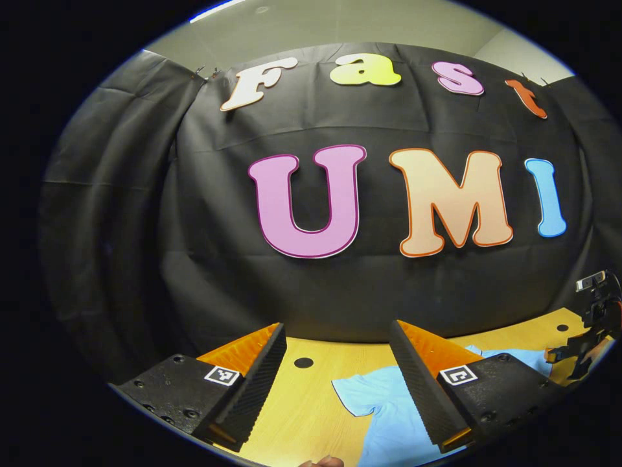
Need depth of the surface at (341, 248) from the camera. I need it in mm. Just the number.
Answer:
490
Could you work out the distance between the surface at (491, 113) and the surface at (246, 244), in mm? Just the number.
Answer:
898
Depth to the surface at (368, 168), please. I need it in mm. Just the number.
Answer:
468
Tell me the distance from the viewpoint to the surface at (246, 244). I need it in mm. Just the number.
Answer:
557
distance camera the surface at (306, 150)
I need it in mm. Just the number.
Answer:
504
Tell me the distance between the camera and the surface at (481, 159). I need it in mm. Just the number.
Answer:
377
